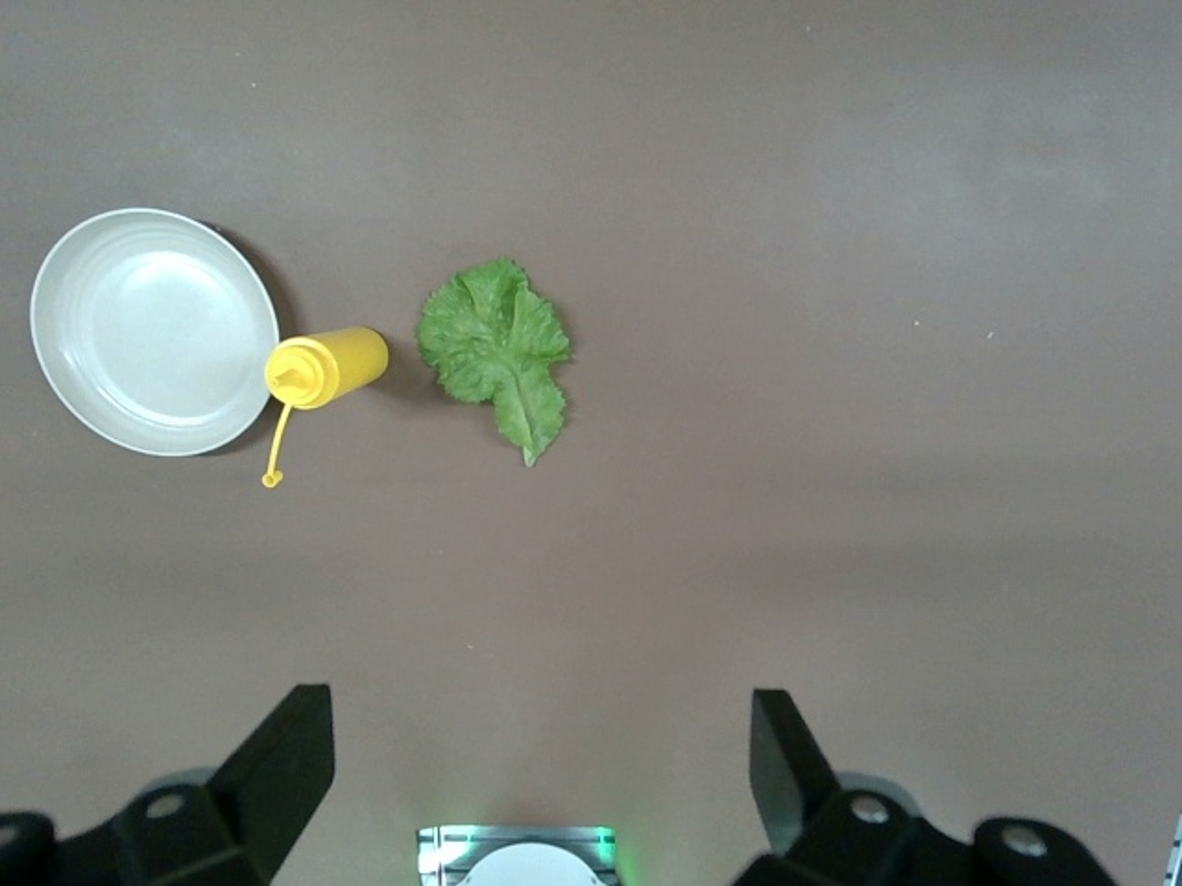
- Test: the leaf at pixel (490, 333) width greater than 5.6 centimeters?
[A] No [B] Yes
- B
